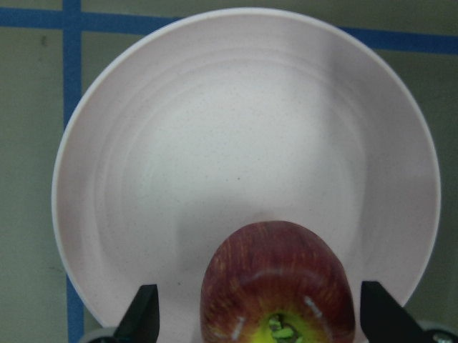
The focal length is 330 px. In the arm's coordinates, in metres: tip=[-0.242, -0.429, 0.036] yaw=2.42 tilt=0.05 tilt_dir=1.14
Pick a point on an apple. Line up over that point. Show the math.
Apple: pixel (275, 287)
Going straight down, the gripper lands at: (256, 291)
Error right in the image ~ 0.005 m
Error up in the image ~ 0.016 m
Image right, in the arm's axes = (cos(yaw), sin(yaw)) = (cos(2.42), sin(2.42)) = (-0.751, 0.661)
Image up, in the arm's axes = (-sin(yaw), cos(yaw)) = (-0.661, -0.751)
Move = error right * image right + error up * image up = 0.005 * (-0.751, 0.661) + 0.016 * (-0.661, -0.751) = (-0.014, -0.009) m
New position = tip + move = (-0.242, -0.429) + (-0.014, -0.009) = (-0.256, -0.438) m
Distance to move = sqrt((-0.014)**2 + (-0.009)**2) = 0.017 m
Lined up already (within 0.02 m)? 0.017 < 0.02, so yes
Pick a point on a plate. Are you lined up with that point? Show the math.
Plate: pixel (239, 117)
Going straight down, the gripper lands at: (256, 291)
Error right in the image ~ -0.007 m
Error up in the image ~ 0.083 m
Image right, in the arm's axes = (cos(yaw), sin(yaw)) = (cos(2.42), sin(2.42)) = (-0.751, 0.661)
Image up, in the arm's axes = (-sin(yaw), cos(yaw)) = (-0.661, -0.751)
Move = error right * image right + error up * image up = -0.007 * (-0.751, 0.661) + 0.083 * (-0.661, -0.751) = (-0.050, -0.067) m
New position = tip + move = (-0.242, -0.429) + (-0.050, -0.067) = (-0.292, -0.496) m
Distance to move = sqrt((-0.050)**2 + (-0.067)**2) = 0.084 m
Lined up (within 0.02 m)? 0.084 >= 0.02, so no
